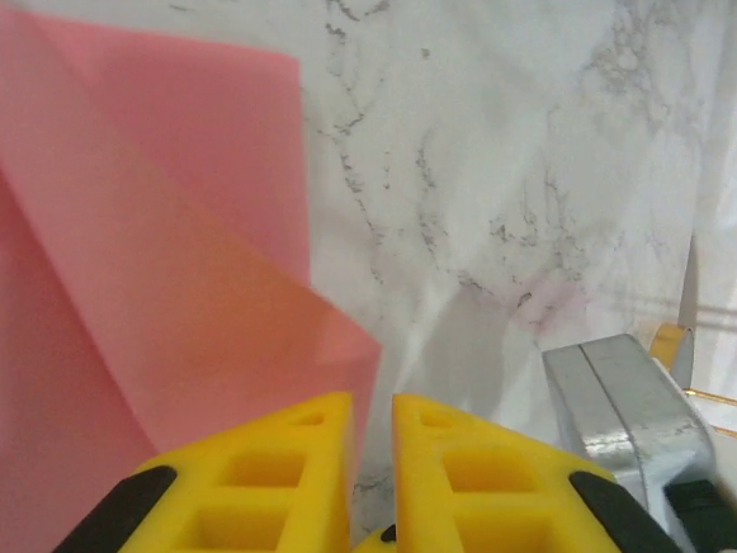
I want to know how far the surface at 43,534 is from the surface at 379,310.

9.8cm

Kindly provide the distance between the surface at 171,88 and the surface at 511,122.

14.7cm

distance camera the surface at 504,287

22.0cm

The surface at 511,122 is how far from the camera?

20.3cm

